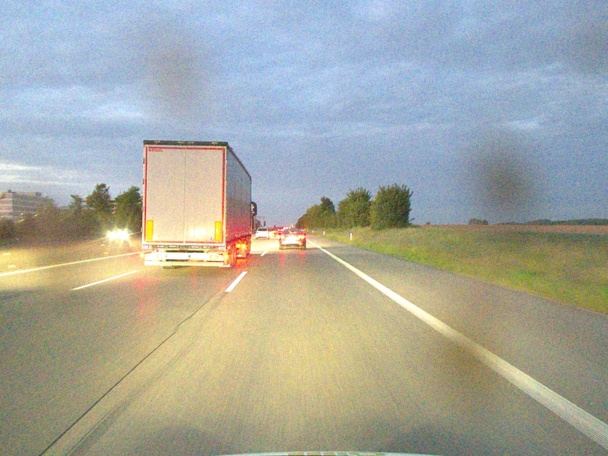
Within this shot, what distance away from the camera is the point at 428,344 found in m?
8.15

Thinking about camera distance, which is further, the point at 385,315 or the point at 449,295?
the point at 449,295

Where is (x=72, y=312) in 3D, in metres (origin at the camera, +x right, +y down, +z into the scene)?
(-4.07, 1.42, 10.79)

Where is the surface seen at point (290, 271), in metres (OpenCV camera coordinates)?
(-0.47, 1.43, 21.22)

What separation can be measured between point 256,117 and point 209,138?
1.45 meters

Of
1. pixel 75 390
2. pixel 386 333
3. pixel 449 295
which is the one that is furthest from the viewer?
pixel 449 295

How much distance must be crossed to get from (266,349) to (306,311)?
3.54 meters

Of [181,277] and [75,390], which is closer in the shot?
[75,390]

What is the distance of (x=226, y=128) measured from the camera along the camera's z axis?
17.4 m

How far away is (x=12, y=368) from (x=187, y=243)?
10828 millimetres

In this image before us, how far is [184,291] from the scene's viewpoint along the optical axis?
14498 mm

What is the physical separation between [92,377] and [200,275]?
13052mm

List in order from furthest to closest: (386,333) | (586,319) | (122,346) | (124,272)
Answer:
(124,272) > (586,319) > (386,333) > (122,346)

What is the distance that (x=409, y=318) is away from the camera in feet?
34.4

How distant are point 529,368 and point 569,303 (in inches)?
270

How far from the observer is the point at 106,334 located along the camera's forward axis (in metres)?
8.77

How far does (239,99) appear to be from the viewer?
1726 centimetres

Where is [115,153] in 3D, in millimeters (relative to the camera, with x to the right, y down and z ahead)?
(-5253, -1987, 17108)

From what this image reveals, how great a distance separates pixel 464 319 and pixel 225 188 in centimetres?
910

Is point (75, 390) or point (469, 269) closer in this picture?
point (75, 390)

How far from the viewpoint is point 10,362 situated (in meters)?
6.86

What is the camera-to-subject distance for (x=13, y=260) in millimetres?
20875

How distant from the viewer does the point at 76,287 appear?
15162mm
